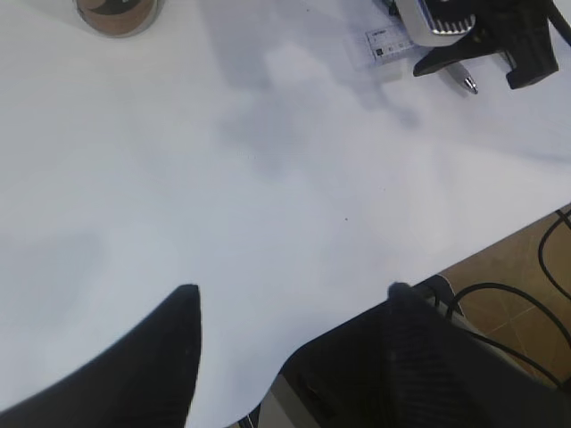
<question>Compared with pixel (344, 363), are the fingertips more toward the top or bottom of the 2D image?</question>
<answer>top</answer>
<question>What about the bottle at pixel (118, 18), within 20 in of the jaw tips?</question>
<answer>yes</answer>
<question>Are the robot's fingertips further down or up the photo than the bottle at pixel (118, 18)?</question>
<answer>down</answer>
